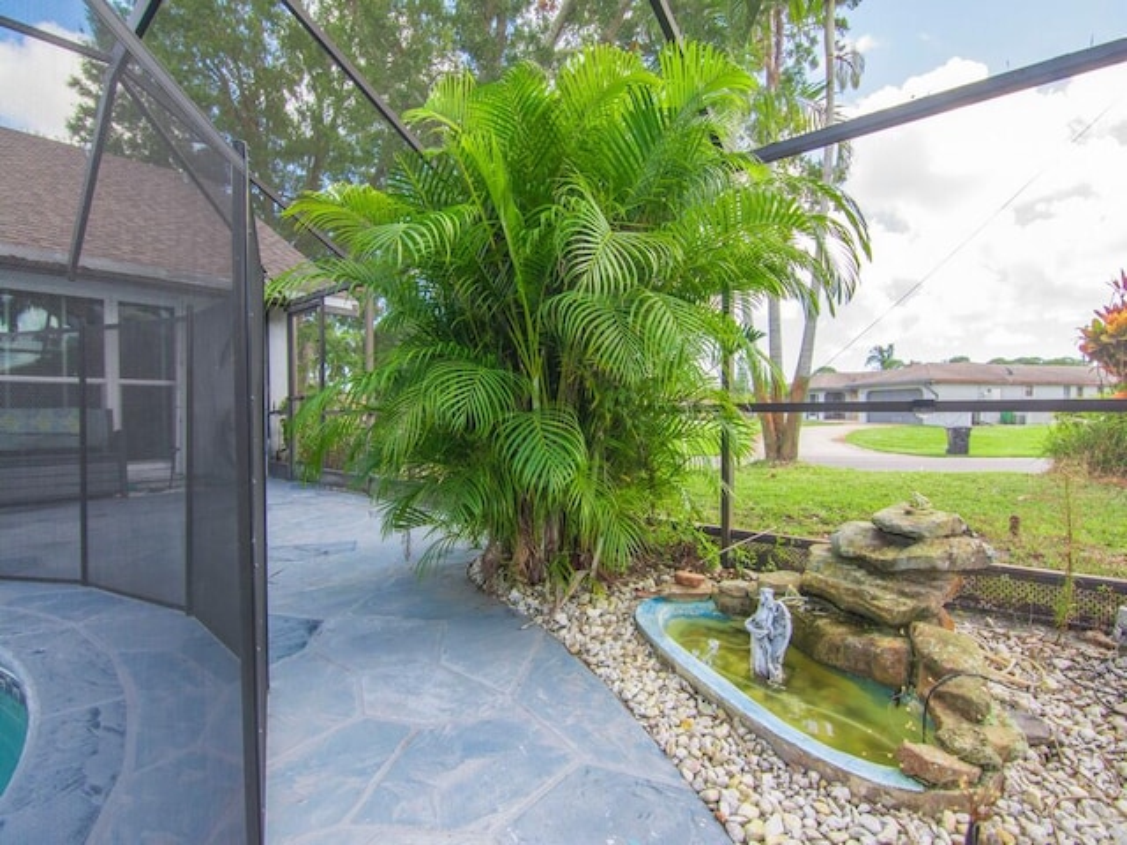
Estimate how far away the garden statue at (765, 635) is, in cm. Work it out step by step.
Opposite edges: (772, 589), (756, 678)
True span ≈ 35.8 cm
Apparent span = sqrt((772 - 756)^2 + (678 - 589)^2) = 90 px
Focal length ≈ 570 px
Depth = focal length * true span / apparent span = 570 * 35.8 / 90 = 226.7 cm
